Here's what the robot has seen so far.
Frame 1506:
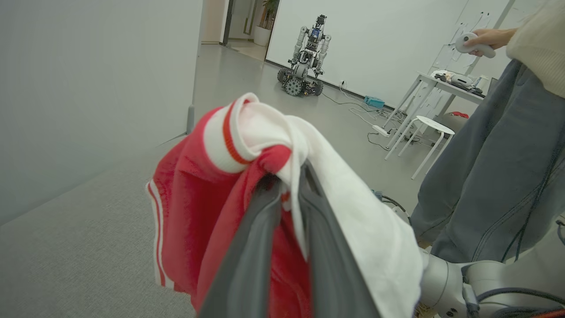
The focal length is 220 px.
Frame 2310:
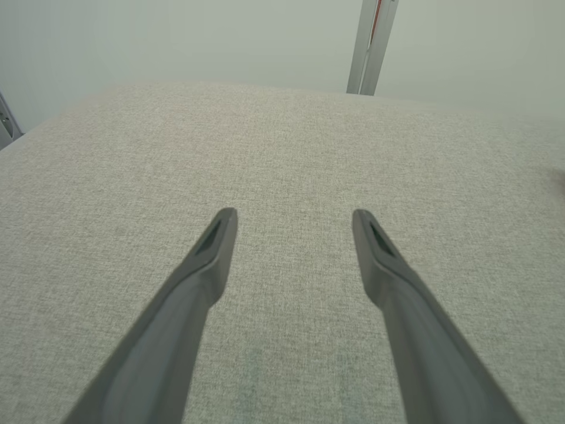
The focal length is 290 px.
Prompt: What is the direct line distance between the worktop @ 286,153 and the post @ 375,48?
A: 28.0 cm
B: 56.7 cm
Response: B

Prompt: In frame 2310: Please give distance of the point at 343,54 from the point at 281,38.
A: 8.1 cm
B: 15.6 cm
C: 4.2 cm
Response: B

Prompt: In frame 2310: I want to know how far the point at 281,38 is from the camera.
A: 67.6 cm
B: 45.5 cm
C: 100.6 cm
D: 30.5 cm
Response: A

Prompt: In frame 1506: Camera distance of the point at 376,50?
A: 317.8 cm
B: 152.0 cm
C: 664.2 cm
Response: A

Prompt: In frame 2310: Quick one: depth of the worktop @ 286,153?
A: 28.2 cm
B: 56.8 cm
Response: A

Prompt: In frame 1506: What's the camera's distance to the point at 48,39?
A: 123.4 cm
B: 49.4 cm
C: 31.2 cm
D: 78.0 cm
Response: B

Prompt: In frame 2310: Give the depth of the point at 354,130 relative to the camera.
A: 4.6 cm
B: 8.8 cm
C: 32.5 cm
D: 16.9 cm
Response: C

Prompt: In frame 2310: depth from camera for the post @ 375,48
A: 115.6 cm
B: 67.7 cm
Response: B

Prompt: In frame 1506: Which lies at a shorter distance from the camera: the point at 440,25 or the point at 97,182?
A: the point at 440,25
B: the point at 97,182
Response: B

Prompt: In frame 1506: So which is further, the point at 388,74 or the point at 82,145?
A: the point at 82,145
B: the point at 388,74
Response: B

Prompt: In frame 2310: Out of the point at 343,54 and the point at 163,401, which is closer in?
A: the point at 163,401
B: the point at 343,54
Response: A

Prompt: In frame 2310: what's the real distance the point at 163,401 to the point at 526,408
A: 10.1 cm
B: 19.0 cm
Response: B

